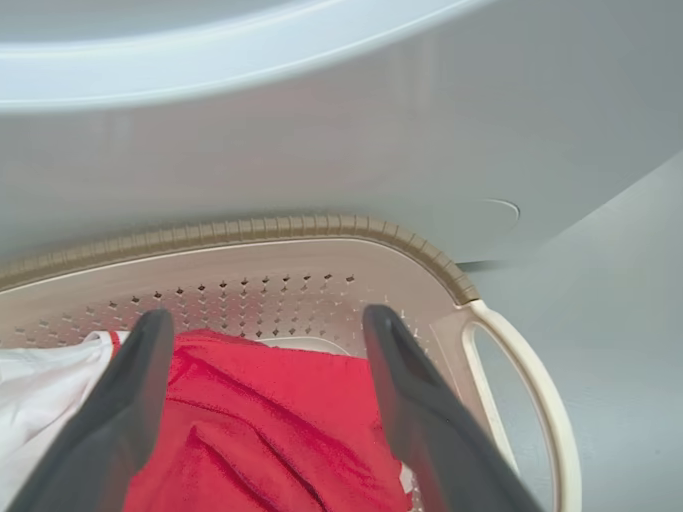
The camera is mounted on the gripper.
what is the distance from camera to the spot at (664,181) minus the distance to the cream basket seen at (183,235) about 335 mm
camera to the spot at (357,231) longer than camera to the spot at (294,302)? no
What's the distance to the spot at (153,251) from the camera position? about 185 mm
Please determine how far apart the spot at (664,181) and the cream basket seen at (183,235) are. about 505 mm
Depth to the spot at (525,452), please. about 361 mm
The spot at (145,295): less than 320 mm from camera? yes
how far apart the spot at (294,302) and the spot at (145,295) about 73 mm
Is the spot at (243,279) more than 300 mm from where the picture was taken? no
